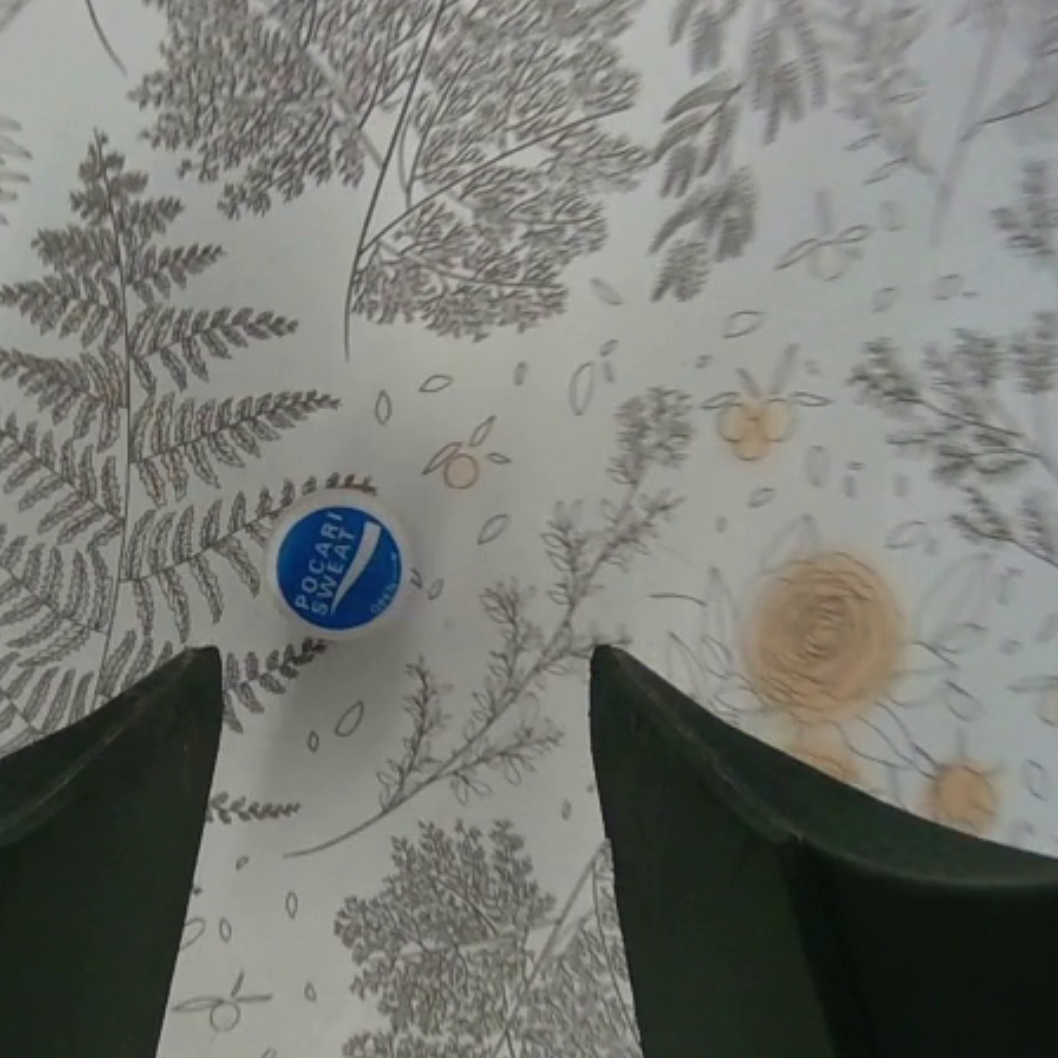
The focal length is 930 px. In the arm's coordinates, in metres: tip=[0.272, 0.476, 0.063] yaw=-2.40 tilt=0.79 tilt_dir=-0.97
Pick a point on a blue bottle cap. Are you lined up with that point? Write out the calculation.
Blue bottle cap: at (341, 549)
Spot straight below the gripper: (380, 628)
Gap right in the picture ≈ -0.008 m
Gap up in the picture ≈ 0.016 m
Picture right, in the arm's axes = (cos(yaw), sin(yaw)) = (cos(-2.40), sin(-2.40)) = (-0.737, -0.675)
Picture up, in the arm's axes = (-sin(yaw), cos(yaw)) = (0.675, -0.737)
Move = gap right × picture right + gap up × picture up = -0.008 × (-0.737, -0.675) + 0.016 × (0.675, -0.737) = (0.017, -0.006) m
Goal = tip + move = (0.272, 0.476) + (0.017, -0.006) = (0.289, 0.470) m
Length of the move = √(0.017² + (-0.006)²) = 0.018 m
Lined up (within 0.02 m)? 0.018 < 0.02, so yes
